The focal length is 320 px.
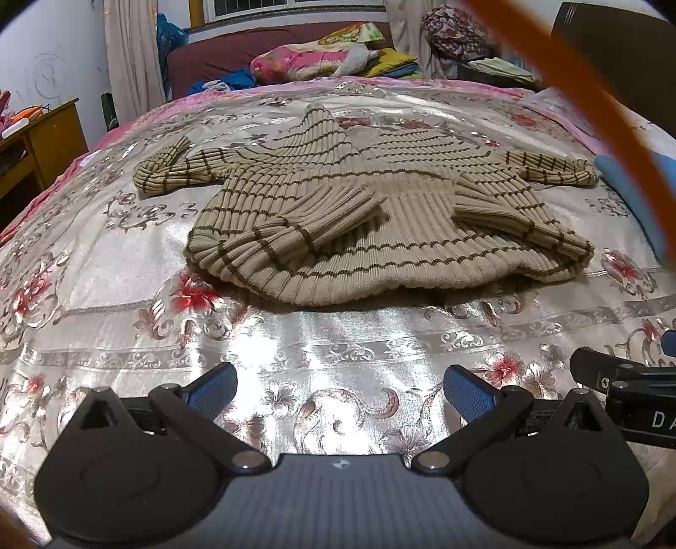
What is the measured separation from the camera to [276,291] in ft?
0.688

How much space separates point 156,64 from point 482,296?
97.44 inches

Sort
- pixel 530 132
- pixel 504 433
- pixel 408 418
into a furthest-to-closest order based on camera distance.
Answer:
pixel 530 132 → pixel 408 418 → pixel 504 433

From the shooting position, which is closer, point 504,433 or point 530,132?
point 504,433

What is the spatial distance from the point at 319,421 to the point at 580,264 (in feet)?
0.815

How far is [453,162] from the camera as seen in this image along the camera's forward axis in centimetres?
36.3

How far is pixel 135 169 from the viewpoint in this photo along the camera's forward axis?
336 mm

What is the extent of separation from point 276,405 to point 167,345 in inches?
3.63

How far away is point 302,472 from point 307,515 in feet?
0.038

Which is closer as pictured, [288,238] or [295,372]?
[295,372]

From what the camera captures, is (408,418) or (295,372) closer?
(408,418)

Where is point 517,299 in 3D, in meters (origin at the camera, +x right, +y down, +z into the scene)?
(0.133, 0.003, 0.212)

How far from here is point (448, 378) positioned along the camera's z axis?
134 mm

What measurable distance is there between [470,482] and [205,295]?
0.711ft

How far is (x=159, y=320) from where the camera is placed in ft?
0.680

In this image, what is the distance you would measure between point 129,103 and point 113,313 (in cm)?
229.1

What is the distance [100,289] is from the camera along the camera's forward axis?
0.764 ft

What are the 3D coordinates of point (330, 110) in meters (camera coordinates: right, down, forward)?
(-0.024, -0.405, 0.609)

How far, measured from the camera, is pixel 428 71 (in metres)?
1.627

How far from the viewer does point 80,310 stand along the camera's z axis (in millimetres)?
218

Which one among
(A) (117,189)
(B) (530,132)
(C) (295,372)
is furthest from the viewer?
(B) (530,132)

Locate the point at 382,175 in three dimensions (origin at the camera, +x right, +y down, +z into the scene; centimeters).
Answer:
(4.0, -11.8, 29.4)

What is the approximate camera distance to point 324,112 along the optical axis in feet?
1.307
